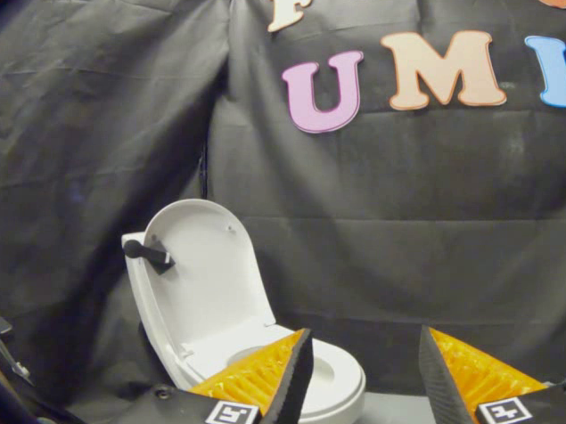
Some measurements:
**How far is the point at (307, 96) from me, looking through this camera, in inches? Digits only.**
35.4

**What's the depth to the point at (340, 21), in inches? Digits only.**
31.5

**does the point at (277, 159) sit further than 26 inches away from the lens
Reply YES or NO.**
YES.

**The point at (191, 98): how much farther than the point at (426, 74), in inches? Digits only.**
12.0

